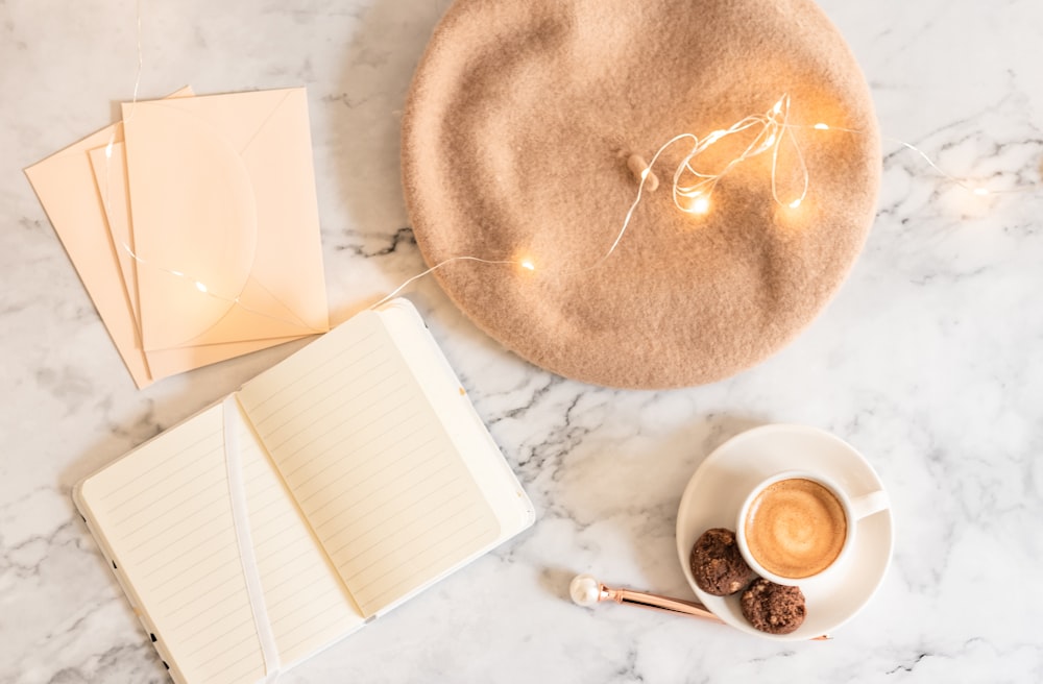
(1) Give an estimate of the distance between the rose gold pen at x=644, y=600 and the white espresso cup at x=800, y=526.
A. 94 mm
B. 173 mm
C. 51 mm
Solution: A
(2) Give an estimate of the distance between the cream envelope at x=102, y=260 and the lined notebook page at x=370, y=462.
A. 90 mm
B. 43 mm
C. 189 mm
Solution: C
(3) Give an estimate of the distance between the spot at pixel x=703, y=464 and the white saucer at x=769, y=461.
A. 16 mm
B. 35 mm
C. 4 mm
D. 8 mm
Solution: B
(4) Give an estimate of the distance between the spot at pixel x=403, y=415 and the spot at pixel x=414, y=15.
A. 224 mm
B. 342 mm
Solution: A
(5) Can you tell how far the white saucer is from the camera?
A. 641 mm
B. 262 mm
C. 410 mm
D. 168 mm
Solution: A
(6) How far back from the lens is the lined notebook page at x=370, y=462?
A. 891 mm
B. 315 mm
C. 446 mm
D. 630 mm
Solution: D
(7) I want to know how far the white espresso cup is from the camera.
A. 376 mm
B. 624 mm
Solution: B
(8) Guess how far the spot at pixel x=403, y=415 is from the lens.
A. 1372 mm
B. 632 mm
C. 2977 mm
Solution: B
